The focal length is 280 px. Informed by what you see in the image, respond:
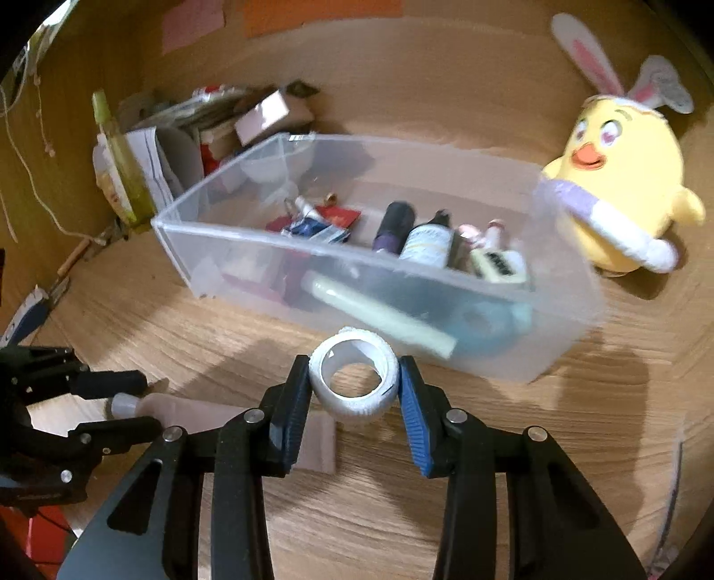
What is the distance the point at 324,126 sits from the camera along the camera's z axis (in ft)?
1.03

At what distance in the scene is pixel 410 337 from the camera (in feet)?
0.47

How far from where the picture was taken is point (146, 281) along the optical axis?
8.88 inches

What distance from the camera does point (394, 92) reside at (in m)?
0.26

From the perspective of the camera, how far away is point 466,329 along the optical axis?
4.65 inches

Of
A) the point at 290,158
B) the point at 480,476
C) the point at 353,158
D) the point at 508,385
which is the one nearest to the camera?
the point at 480,476

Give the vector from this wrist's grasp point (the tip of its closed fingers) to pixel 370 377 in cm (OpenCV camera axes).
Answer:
(1.0, 1.0, 2.3)

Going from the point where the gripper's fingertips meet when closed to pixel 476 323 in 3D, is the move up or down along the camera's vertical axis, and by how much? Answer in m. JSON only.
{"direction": "up", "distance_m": 0.024}

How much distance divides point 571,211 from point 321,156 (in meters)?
0.23

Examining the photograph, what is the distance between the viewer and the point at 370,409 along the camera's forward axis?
0.339ft

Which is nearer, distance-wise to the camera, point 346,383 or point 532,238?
point 346,383

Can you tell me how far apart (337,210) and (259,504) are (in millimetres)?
245

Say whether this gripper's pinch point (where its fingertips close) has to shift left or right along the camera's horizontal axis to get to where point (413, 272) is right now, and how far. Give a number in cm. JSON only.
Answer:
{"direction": "right", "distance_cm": 2.2}

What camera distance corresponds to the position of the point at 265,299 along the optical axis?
0.17 meters

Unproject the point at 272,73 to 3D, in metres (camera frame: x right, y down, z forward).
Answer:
(-0.105, -0.297, 0.266)

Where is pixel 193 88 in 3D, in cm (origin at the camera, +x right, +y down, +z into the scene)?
(-25.5, -33.4, 29.1)

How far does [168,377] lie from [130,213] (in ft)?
0.88

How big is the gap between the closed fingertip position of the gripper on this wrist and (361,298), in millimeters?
36

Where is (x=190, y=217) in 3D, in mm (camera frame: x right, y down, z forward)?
(-118, -58, 171)

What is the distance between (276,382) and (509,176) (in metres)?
0.24

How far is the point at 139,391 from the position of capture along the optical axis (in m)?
0.14

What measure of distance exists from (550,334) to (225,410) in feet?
0.54

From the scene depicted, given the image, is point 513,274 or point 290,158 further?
point 290,158

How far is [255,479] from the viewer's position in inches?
2.18

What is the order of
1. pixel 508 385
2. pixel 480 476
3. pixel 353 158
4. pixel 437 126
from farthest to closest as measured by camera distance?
1. pixel 437 126
2. pixel 353 158
3. pixel 508 385
4. pixel 480 476

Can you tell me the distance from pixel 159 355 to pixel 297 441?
0.15 metres

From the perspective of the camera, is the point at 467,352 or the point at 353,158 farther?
the point at 353,158
